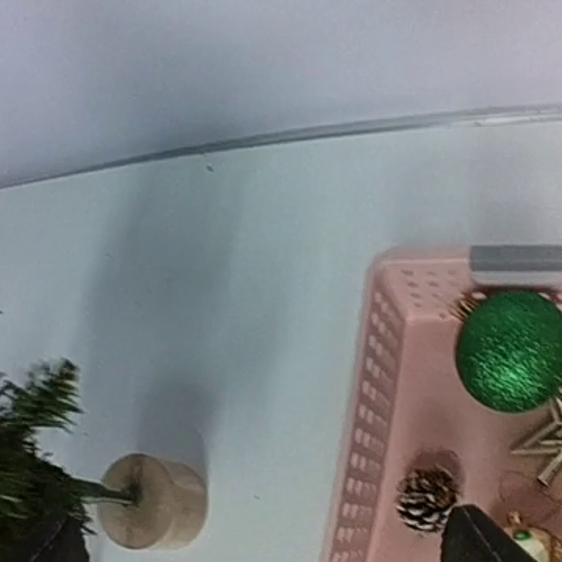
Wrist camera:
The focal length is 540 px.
Prompt: Were the green ball swapped with the pine cone, would the green ball move toward the left side of the frame?
Response: Yes

Prompt: When pixel columns are numbered from the left, which object has the smaller column index, the pine cone or the green ball?
Response: The pine cone

Prompt: To get the pink basket at pixel column 381, row 363 more centred, should the arm rotate the camera a bit right?
Response: Yes

Prompt: If the picture loses rows of pixels from its top, does the pine cone outlast the green ball?
Response: Yes

